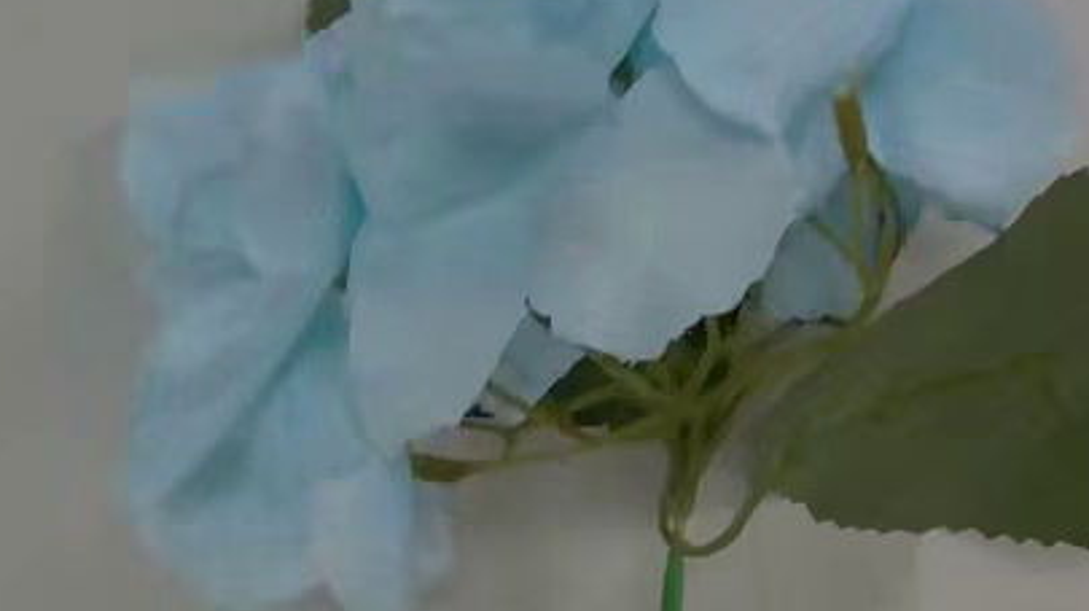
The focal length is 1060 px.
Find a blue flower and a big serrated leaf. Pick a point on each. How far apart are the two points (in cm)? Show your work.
Blue flower: at (248, 450), depth ≈ 13.9 cm
Big serrated leaf: at (918, 426), depth ≈ 21.1 cm
Gap in the image plane ≈ 11.6 cm
Depth gap = 21.1 − 13.9 = 7.2 cm
Straight-line distance = √(gap in the image plane² + depth gap²) = √(11.6² + 7.2²) = 13.7 cm
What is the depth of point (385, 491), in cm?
13.3
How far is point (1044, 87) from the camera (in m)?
0.140
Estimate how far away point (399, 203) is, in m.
0.126
